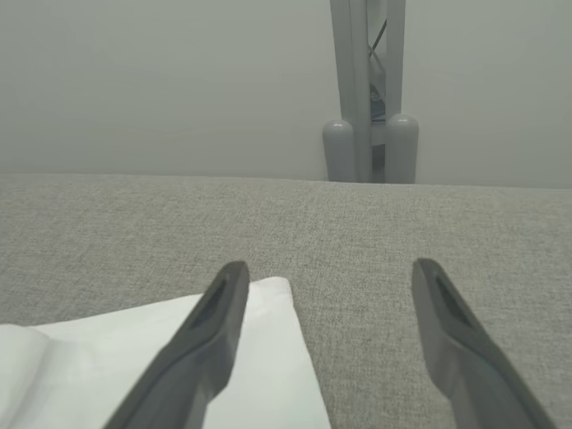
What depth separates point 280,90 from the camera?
487mm

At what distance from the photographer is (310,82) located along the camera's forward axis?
47.1 centimetres

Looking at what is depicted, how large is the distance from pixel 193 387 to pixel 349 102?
0.446 metres

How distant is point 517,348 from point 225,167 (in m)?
0.499

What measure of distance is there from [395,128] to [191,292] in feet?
1.230

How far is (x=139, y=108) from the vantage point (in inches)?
21.71

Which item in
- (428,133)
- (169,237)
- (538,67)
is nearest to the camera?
(169,237)

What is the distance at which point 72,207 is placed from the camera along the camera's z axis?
10.10 inches

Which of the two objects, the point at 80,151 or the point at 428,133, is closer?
the point at 428,133

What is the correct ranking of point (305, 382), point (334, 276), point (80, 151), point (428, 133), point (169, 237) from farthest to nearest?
1. point (80, 151)
2. point (428, 133)
3. point (169, 237)
4. point (334, 276)
5. point (305, 382)

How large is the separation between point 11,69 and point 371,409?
61.9cm

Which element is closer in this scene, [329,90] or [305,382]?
[305,382]

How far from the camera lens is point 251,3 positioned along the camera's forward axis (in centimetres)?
42.7

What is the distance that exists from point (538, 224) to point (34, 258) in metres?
0.255

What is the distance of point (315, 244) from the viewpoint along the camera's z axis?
193 millimetres

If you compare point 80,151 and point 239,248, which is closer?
point 239,248

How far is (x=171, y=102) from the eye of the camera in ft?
1.753

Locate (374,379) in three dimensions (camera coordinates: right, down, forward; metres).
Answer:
(0.030, 0.057, 0.135)

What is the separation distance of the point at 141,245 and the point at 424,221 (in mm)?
143

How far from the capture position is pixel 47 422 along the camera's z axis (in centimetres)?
15.0

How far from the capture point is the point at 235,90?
501 millimetres

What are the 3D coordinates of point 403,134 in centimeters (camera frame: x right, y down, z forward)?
(14.3, -9.7, 48.7)

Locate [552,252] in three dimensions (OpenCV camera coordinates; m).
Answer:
(0.116, 0.016, 0.165)
